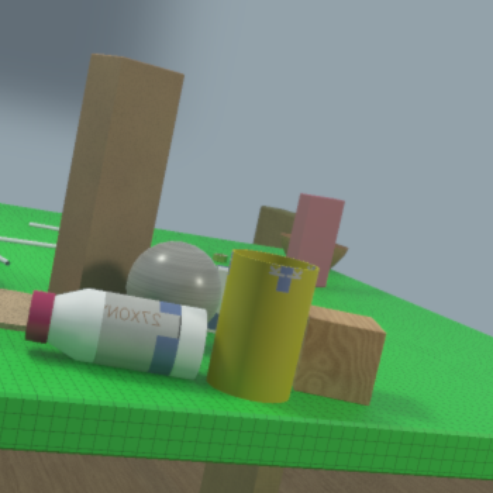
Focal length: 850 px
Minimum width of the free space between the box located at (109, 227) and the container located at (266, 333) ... 14.0 cm
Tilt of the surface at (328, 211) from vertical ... 0 degrees
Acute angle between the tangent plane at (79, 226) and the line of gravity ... 0 degrees
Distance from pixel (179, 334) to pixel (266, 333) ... 5.0 cm
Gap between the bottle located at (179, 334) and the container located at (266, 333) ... 0.9 cm
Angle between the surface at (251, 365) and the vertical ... 1 degree
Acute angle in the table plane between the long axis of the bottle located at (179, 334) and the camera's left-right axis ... 11 degrees
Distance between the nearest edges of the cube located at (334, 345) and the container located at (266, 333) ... 0.8 cm
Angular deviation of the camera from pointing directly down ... 84 degrees
